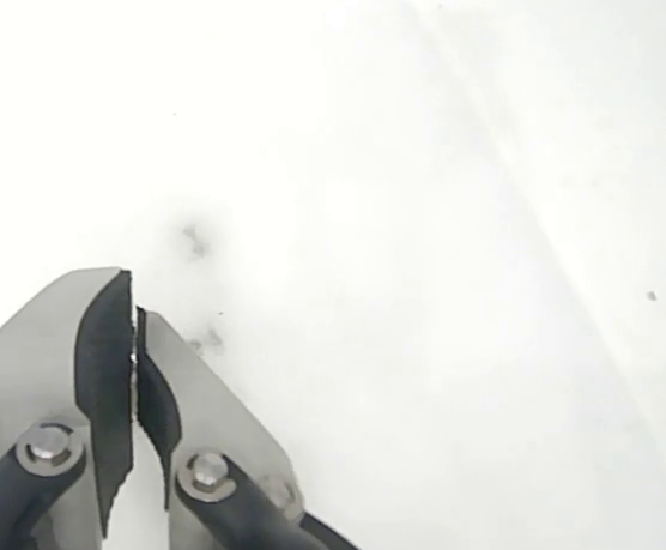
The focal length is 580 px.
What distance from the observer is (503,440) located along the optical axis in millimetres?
159

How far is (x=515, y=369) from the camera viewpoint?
16.2 cm

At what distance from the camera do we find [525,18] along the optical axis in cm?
17.2

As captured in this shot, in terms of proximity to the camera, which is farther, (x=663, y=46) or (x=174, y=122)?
(x=663, y=46)

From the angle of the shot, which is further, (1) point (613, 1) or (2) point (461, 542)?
(1) point (613, 1)

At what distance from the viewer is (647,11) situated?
177mm

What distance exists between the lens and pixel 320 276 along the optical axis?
15.6cm

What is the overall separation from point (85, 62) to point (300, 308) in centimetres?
9.0

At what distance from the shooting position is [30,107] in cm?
14.8

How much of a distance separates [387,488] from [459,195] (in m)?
0.077

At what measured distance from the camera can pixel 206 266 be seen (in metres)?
0.152

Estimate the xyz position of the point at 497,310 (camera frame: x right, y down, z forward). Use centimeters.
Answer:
(4.0, 0.9, 16.3)

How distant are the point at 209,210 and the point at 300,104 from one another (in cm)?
3.7

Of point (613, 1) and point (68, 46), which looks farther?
point (613, 1)

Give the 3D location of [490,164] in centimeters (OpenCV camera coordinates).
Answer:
(3.9, -2.8, 16.6)

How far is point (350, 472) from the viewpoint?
15.2 centimetres

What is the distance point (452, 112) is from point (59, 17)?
11.0 centimetres

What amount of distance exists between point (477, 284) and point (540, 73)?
57 mm

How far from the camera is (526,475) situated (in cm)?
15.9

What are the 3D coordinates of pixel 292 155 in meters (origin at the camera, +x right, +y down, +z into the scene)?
(-0.011, -0.032, 0.158)

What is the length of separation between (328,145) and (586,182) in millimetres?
65
